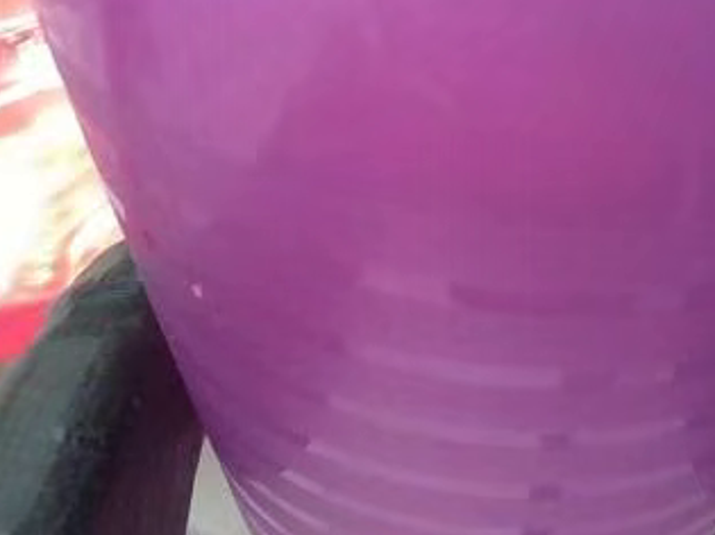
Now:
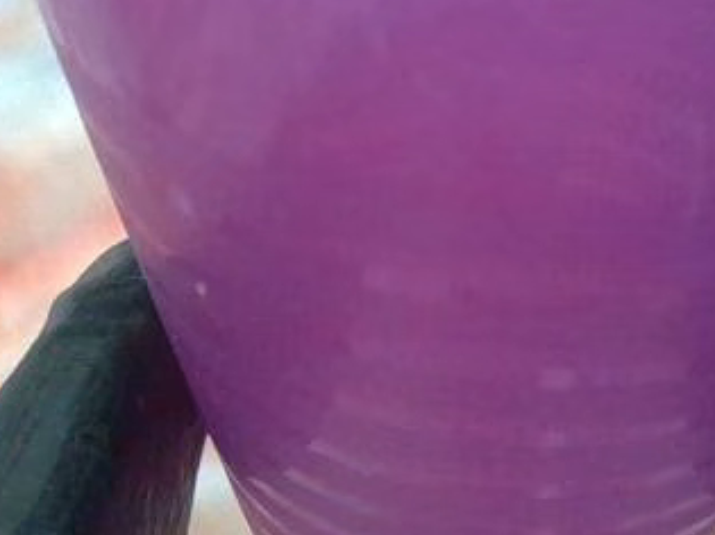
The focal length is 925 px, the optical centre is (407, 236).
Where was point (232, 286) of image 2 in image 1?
on the gripper
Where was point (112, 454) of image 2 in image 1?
on the gripper
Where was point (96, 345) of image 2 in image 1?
on the gripper
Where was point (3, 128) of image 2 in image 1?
out of view
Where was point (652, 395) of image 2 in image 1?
on the gripper
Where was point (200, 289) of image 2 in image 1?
on the gripper
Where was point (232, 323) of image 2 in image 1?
on the gripper
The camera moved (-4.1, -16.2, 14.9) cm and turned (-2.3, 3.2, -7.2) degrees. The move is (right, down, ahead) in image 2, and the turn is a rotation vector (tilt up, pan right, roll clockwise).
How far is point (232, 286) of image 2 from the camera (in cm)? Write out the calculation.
In image 1: it moves with the camera, so can't triangulate
Depth ≈ 6.0 cm
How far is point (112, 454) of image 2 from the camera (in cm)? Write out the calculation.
In image 1: it moves with the camera, so can't triangulate
Depth ≈ 6.3 cm
